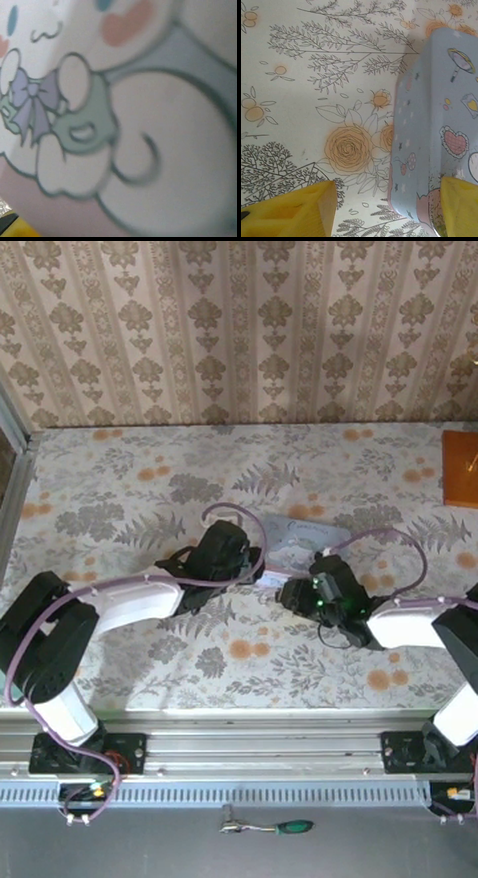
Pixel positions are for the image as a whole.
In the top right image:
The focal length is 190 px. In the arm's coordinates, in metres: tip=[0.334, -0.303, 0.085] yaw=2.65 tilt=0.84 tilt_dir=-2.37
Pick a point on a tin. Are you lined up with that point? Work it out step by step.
Tin: pixel (461, 99)
Spot straight below the gripper: (360, 188)
Error right in the image ~ 0.045 m
Error up in the image ~ 0.050 m
Image right, in the arm's axes = (cos(yaw), sin(yaw)) = (cos(2.65), sin(2.65)) = (-0.882, 0.472)
Image up, in the arm's axes = (-sin(yaw), cos(yaw)) = (-0.472, -0.882)
Move = error right * image right + error up * image up = 0.045 * (-0.882, 0.472) + 0.050 * (-0.472, -0.882) = (-0.063, -0.023) m
Goal = tip + move = (0.334, -0.303) + (-0.063, -0.023) = (0.271, -0.326) m
Distance to move = sqrt((-0.063)**2 + (-0.023)**2) = 0.067 m
Lined up (within 0.02 m)? 0.067 >= 0.02, so no
